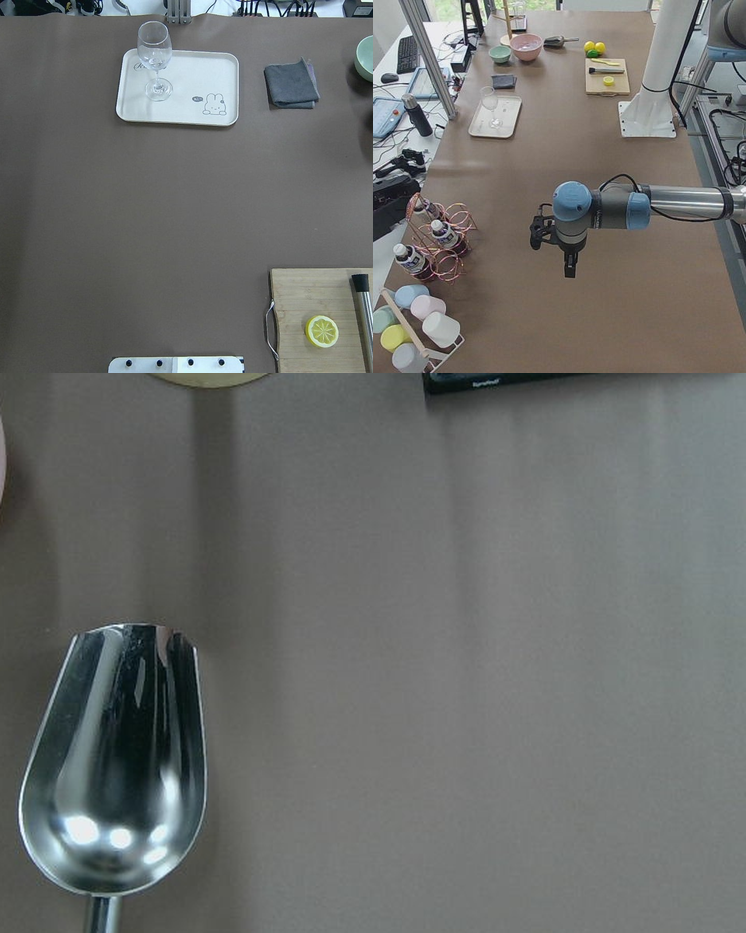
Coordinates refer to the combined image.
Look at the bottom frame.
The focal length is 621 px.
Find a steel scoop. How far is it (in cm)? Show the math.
Pixel: (114, 750)
Edges: (19, 808), (205, 808)
Size in the image = 205 - 19 = 186 px
Physical size ≈ 9.5 cm
Depth = focal length · physical size / size in the image = 621 · 9.5 / 186 = 31.7 cm
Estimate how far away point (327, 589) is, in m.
0.359
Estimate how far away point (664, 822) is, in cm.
35.2
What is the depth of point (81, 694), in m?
0.331
